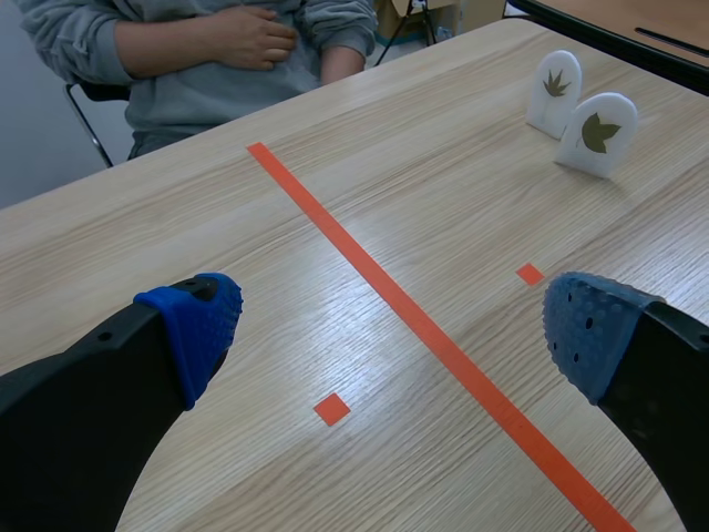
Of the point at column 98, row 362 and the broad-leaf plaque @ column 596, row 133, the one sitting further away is the broad-leaf plaque @ column 596, row 133.
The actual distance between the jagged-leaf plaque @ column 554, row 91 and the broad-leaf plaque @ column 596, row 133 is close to 8.3 cm.
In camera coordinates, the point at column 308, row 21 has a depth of 74.5 cm.
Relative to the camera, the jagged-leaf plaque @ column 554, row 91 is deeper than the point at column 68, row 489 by 43.1 cm.
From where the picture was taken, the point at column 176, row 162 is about 51.1 cm away.
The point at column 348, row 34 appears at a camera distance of 76.0 cm.
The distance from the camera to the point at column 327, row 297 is 38.8 cm.
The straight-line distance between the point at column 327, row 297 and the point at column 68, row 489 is 32.0 cm.
